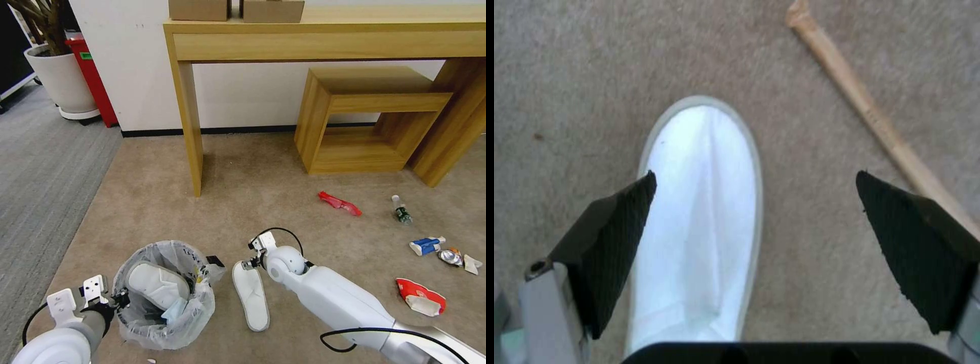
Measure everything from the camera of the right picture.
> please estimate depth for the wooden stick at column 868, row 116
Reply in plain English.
Roughly 25.1 centimeters from the viewpoint.
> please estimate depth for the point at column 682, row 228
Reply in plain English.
Roughly 22.3 centimeters from the viewpoint.
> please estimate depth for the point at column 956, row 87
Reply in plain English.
Roughly 26.2 centimeters from the viewpoint.
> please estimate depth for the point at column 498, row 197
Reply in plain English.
Roughly 23.6 centimeters from the viewpoint.
